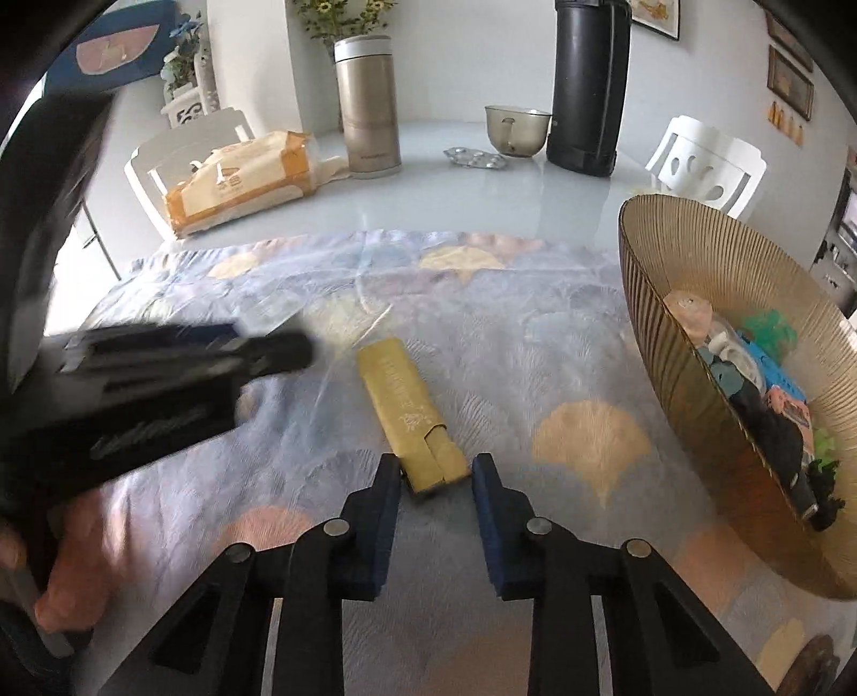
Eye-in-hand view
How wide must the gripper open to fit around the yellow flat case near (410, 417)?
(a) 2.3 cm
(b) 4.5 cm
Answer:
a
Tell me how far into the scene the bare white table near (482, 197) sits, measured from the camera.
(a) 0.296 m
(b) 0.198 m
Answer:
a
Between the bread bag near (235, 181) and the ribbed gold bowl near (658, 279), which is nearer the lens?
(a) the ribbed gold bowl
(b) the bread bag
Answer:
a
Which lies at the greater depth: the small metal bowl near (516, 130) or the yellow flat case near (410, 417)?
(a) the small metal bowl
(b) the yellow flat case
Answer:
a
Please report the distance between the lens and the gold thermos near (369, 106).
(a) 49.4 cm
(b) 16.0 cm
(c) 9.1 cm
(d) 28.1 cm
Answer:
d
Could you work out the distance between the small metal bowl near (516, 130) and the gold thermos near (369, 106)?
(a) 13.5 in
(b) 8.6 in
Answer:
b
